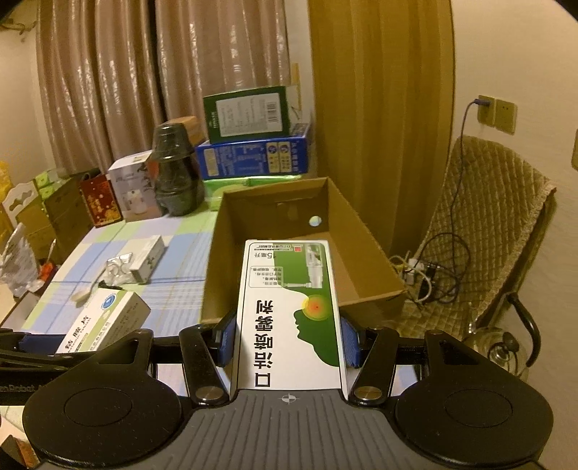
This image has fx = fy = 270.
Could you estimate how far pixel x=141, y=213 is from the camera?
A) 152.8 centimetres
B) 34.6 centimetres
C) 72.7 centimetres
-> C
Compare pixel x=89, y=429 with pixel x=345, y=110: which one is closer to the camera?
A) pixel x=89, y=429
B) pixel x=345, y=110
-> A
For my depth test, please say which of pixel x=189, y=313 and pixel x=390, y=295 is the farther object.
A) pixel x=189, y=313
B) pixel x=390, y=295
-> A
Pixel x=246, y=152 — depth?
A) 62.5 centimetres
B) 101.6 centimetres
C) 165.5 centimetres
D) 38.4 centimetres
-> A
